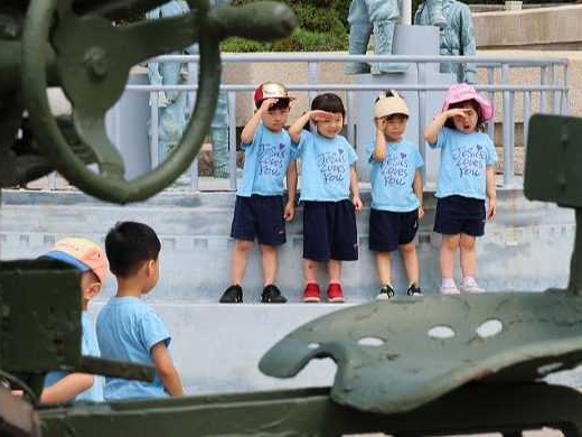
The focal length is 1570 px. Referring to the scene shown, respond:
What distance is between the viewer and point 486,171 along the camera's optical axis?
354 inches

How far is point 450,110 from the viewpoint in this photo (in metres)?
8.76

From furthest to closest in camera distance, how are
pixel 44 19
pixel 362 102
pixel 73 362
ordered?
1. pixel 362 102
2. pixel 73 362
3. pixel 44 19

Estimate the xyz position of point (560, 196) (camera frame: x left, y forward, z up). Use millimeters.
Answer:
(-543, 3156, 44)

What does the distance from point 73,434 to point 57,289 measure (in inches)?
12.0

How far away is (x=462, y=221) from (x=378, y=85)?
0.90 metres

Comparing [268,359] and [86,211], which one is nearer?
[268,359]

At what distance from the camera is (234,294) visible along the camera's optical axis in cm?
883

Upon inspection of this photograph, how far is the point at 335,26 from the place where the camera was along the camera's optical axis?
21493 millimetres

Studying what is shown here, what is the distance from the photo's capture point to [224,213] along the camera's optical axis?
8.94m

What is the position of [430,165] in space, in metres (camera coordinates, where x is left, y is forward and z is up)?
(-0.89, 10.04, 0.34)

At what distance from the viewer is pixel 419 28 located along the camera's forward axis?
37.1 feet

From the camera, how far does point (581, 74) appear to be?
16.0m

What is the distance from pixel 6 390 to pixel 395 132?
6.27m

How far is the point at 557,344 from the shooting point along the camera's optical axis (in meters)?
2.69

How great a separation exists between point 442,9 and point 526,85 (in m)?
3.69

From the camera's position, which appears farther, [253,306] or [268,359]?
[253,306]

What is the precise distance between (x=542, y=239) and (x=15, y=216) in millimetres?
3137

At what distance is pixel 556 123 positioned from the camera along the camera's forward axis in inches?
125

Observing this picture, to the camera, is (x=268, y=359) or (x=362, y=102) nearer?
(x=268, y=359)

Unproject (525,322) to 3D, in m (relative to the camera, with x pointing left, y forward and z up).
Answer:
(-0.47, 3.16, -0.21)

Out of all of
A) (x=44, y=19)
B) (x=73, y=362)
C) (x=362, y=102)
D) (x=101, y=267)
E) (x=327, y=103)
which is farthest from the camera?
(x=362, y=102)

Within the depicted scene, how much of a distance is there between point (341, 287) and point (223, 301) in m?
0.71
